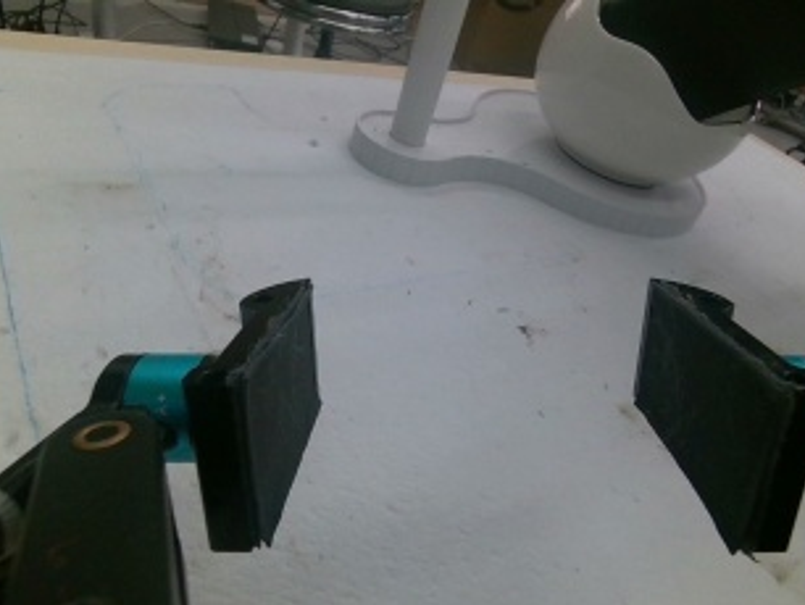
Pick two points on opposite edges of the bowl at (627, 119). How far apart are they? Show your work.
Real size: about 12.0 cm
Edges: (542, 47), (709, 166)
Size in pixels = sqrt((709 - 542)^2 + (166 - 47)^2) = 205 px
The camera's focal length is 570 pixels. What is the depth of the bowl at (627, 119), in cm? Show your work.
Distance from the camera = focal length * real size / size in pixels = 570 * 12.0 / 205 = 33.4 cm
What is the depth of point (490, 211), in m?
0.307
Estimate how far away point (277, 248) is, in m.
0.231
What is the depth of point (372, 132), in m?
0.303
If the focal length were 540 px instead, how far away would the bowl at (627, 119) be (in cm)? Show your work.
Distance from the camera = focal length * real size / size in pixels = 540 * 12.0 / 205 = 31.6 cm
